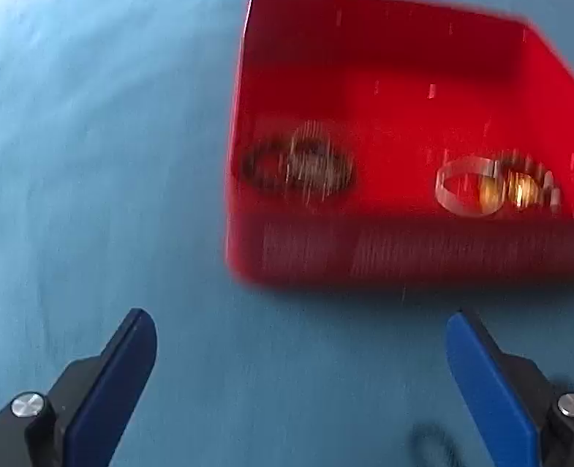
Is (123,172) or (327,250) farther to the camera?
(123,172)

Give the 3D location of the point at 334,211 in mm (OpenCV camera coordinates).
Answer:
(20, -9, 189)

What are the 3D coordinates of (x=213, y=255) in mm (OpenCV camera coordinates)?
(-40, 12, 244)

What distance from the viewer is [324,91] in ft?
1.11

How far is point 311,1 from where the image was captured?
324mm

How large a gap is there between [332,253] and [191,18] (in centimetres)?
30.6

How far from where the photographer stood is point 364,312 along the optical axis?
23.1 centimetres

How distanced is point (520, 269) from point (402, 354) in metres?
0.09

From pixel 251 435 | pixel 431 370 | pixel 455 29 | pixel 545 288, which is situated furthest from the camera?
pixel 455 29

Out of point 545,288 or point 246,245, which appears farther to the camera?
point 545,288

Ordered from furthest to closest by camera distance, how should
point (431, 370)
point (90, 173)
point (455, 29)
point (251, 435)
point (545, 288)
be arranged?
point (455, 29) > point (90, 173) > point (545, 288) > point (431, 370) > point (251, 435)

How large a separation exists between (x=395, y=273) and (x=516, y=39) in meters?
0.27

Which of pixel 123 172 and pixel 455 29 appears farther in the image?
pixel 455 29

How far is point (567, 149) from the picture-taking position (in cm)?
29.5

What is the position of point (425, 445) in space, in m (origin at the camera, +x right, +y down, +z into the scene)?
(0.065, 0.102, 0.191)

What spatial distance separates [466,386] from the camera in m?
0.10

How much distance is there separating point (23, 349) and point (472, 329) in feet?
0.69

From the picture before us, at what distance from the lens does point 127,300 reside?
0.22 metres

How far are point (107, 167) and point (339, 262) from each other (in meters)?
0.16

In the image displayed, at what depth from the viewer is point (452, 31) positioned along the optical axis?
34.4 cm

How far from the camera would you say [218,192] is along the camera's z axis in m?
0.27

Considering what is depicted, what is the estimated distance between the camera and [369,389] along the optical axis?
207 millimetres

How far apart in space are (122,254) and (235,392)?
0.326ft
